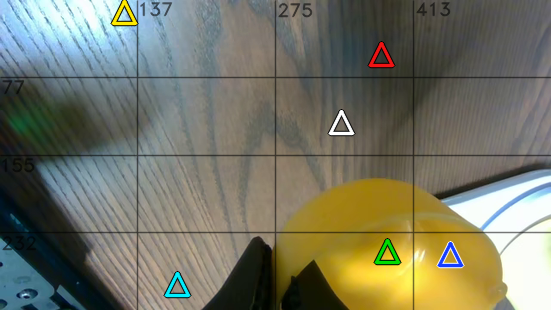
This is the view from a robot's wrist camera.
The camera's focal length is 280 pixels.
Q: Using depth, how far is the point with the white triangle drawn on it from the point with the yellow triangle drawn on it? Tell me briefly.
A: My estimate is 0.148 m.
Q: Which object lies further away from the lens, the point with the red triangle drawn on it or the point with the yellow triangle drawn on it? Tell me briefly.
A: The point with the red triangle drawn on it is the more distant one.
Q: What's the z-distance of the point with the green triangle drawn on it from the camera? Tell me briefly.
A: It's roughly 0.106 m from the lens.
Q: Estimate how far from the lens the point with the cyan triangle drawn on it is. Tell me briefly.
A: 0.245 m or so.
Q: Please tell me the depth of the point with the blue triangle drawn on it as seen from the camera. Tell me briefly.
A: The point with the blue triangle drawn on it sits about 0.107 m away.
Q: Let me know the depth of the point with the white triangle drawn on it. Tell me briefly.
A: Estimated at 0.204 m.
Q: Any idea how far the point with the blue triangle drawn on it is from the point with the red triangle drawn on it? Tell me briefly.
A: They're about 0.132 m apart.
